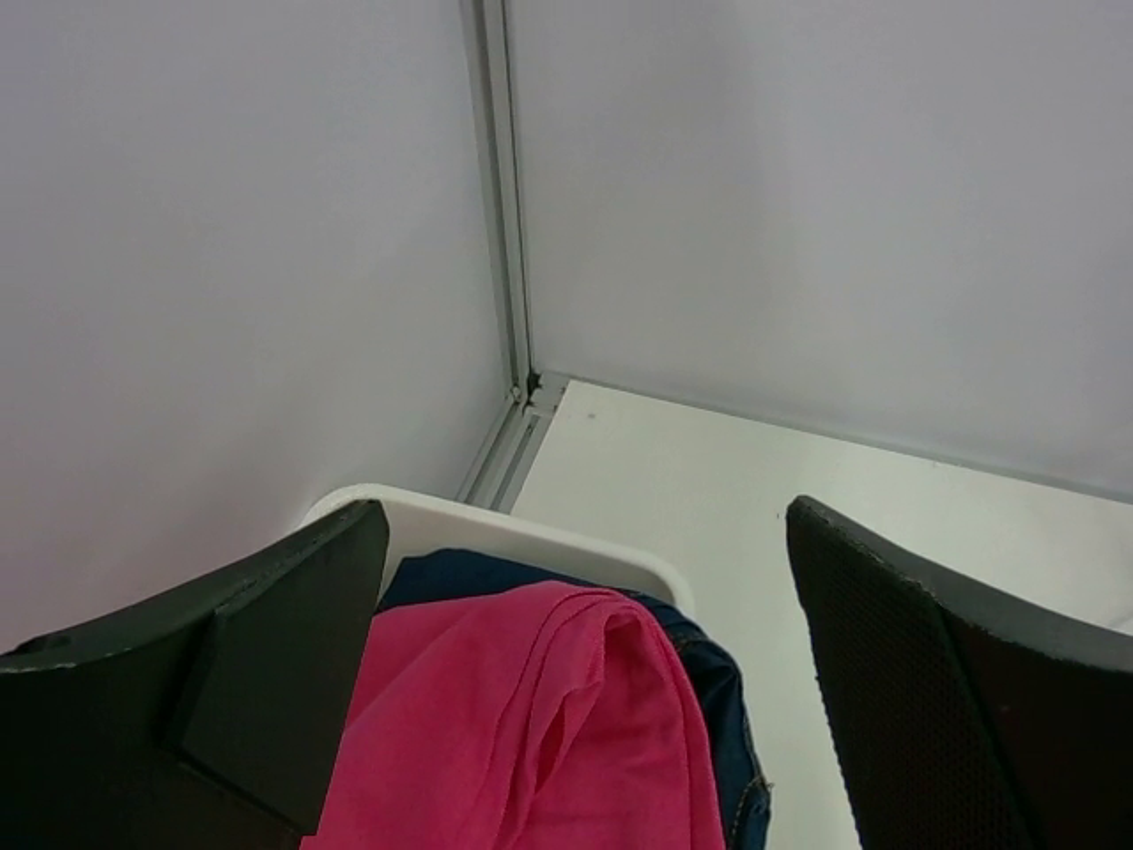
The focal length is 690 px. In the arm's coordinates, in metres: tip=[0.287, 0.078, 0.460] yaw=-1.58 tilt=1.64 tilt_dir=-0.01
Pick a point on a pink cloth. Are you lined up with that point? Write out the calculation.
Pink cloth: pixel (524, 718)
Spot straight below the gripper: (580, 823)
Offset right in the picture: about -0.026 m
Offset up in the picture: about 0.037 m
Picture right, in the arm's axes = (cos(yaw), sin(yaw)) = (cos(-1.58), sin(-1.58)) = (-0.009, -1.000)
Picture up, in the arm's axes = (-sin(yaw), cos(yaw)) = (1.000, -0.009)
Move = offset right * picture right + offset up * picture up = -0.026 * (-0.009, -1.000) + 0.037 * (1.000, -0.009) = (0.037, 0.026) m
New position = tip + move = (0.287, 0.078) + (0.037, 0.026) = (0.324, 0.104) m
Length of the move = sqrt(0.037^2 + 0.026^2) = 0.045 m
Lined up (within 0.02 m)? 0.045 >= 0.02, so no
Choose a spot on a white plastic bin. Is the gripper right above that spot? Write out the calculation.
White plastic bin: pixel (427, 523)
Spot straight below the gripper: (580, 823)
Offset right in the picture: about -0.110 m
Offset up in the picture: about 0.204 m
Picture right, in the arm's axes = (cos(yaw), sin(yaw)) = (cos(-1.58), sin(-1.58)) = (-0.009, -1.000)
Picture up, in the arm's axes = (-sin(yaw), cos(yaw)) = (1.000, -0.009)
Move = offset right * picture right + offset up * picture up = -0.110 * (-0.009, -1.000) + 0.204 * (1.000, -0.009) = (0.205, 0.108) m
New position = tip + move = (0.287, 0.078) + (0.205, 0.108) = (0.492, 0.186) m
Length of the move = sqrt(0.205^2 + 0.108^2) = 0.232 m
Lined up (within 0.02 m)? 0.232 >= 0.02, so no
